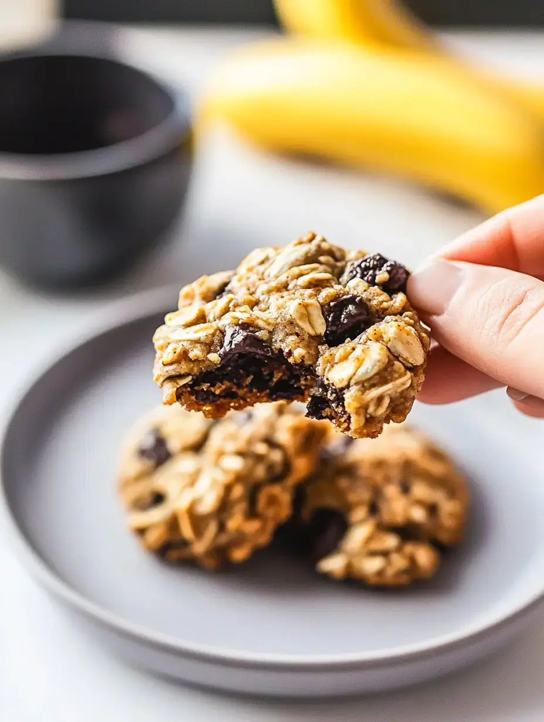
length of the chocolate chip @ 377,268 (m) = 0.014
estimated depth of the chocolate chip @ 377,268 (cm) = 28.3
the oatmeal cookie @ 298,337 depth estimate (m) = 0.269
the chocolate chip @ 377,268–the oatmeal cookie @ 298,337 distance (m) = 0.027
